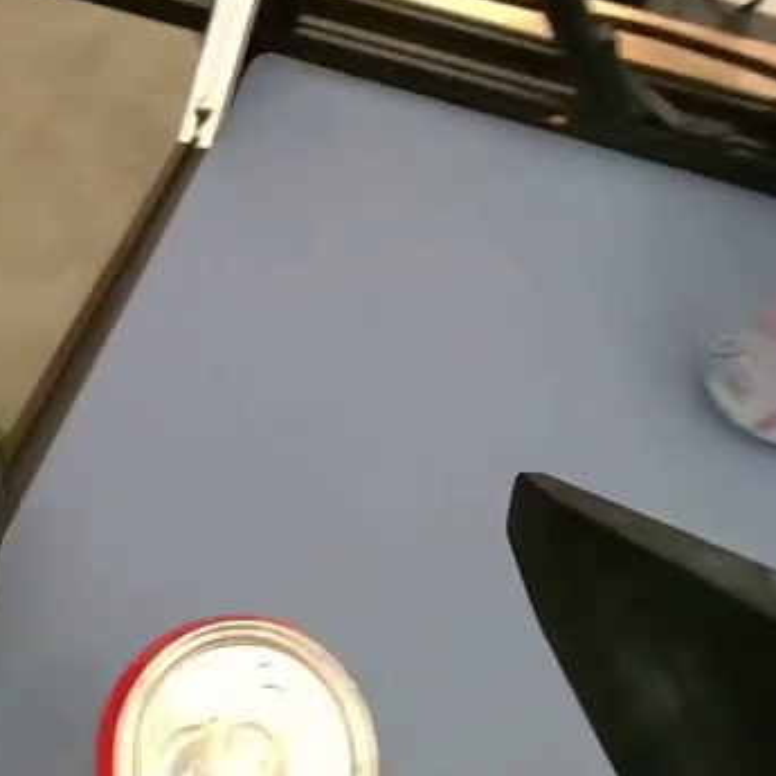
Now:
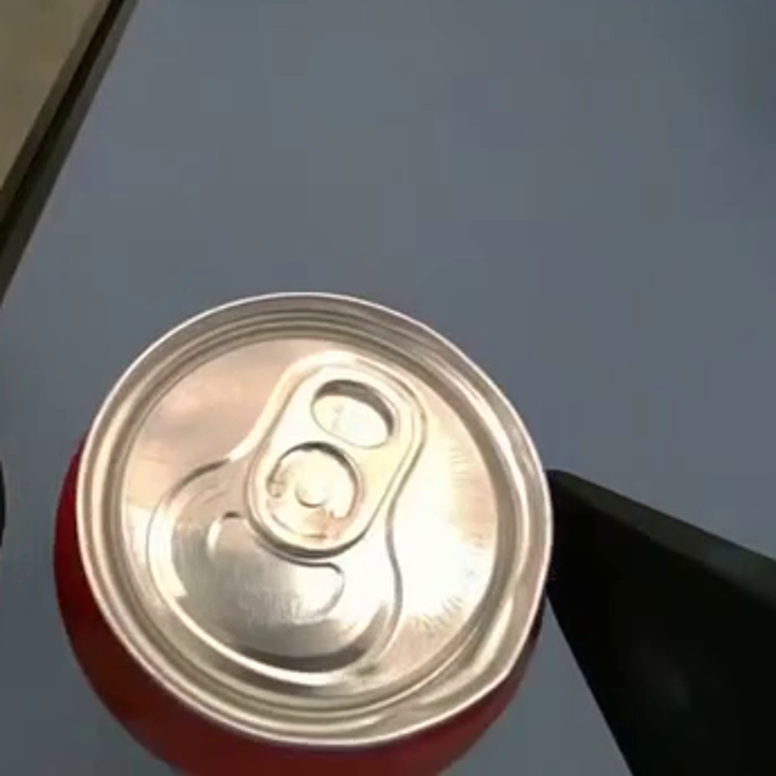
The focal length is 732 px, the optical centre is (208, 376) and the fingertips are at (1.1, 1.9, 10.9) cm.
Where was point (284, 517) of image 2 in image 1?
[231, 768]
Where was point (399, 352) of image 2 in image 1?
[316, 670]
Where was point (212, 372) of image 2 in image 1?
[201, 672]
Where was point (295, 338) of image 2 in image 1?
[254, 648]
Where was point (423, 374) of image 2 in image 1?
[326, 690]
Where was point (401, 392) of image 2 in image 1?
[310, 699]
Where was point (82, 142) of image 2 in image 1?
[126, 320]
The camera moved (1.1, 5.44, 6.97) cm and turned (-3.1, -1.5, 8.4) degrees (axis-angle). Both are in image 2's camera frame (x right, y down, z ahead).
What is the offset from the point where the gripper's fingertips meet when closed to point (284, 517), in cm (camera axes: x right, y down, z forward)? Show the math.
Match in image 1: (231, 768)
Lens distortion: small
Corrected for the turn = (231, 768) rotated by (3.1, 1.5, -8.4) degrees = (302, 711)
Parallax in y = 711 - 517 = 194 px
Pixels from centre = 711 - 376 = 335 px
Depth = (focal length × move down - pixels from centre × move ahead) / parallax = (732 × 5.44 - 335 × 6.97) / 194 = (3982.08 - 2334.95) / 194 = 1647.13 / 194 = 8.5 cm
Right of the camera = (x - centre x) × depth / focal length = (284 - 208) × 8.5 / 732 = 0.9 cm
Down from the camera = (y - centre y) × depth / focal length = (517 - 376) × 8.5 / 732 = 1.6 cm
From the fingertips = (right, down, depth) - fingertips = (0.9, 1.6, 8.5) - (1.1, 1.9, 10.9) = (-0.2, -0.3, -2.4) cm
Between the fingers? maybe
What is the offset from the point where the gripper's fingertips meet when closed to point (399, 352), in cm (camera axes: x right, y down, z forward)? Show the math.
Match in image 1: (316, 670)
Lens distortion: small
Corrected for the turn = (316, 670) rotated by (3.1, 1.5, -8.4) degrees = (372, 607)
Parallax in y = 607 - 352 = 255 px
Pixels from centre = 607 - 376 = 231 px
Depth = (focal length × move down - pixels from centre × move ahead) / parallax = (732 × 5.44 - 231 × 6.97) / 255 = (3982.08 - 1610.07) / 255 = 2372.01 / 255 = 9.3 cm
Right of the camera = (x - centre x) × depth / focal length = (399 - 208) × 9.3 / 732 = 2.4 cm
Down from the camera = (y - centre y) × depth / focal length = (352 - 376) × 9.3 / 732 = -0.3 cm
From the fingertips = (right, down, depth) - fingertips = (2.4, -0.3, 9.3) - (1.1, 1.9, 10.9) = (1.3, -2.2, -1.6) cm
Between the fingers? no
